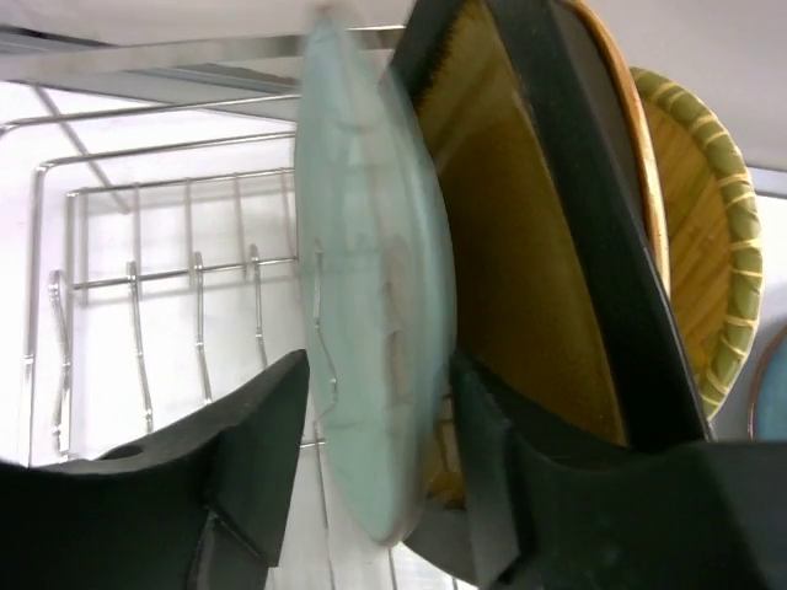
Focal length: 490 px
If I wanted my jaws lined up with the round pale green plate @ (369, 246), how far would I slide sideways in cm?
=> Left by 0.3 centimetres.
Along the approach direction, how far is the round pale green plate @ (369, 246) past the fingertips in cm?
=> Roughly 3.2 centimetres.
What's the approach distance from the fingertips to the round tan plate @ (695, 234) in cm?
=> Roughly 4.3 centimetres.
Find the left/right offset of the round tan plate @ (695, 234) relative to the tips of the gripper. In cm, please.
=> Right by 11.0 centimetres.
